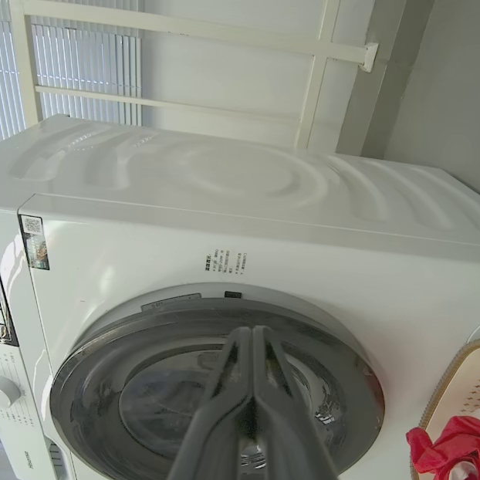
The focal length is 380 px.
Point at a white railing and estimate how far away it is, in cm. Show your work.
Location: (318, 47)
Endpoints: (19, 74), (322, 74)
Span in pixels = 322 - 19 = 303 px
Real span ~ 84.4 cm
Distance = focal length * real span / span in pixels = 380 * 84.4 / 303 = 105.8 cm
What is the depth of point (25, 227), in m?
0.422
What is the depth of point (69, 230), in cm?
42.0
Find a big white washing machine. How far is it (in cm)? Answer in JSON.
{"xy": [129, 240], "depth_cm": 42.2}
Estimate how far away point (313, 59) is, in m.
1.058
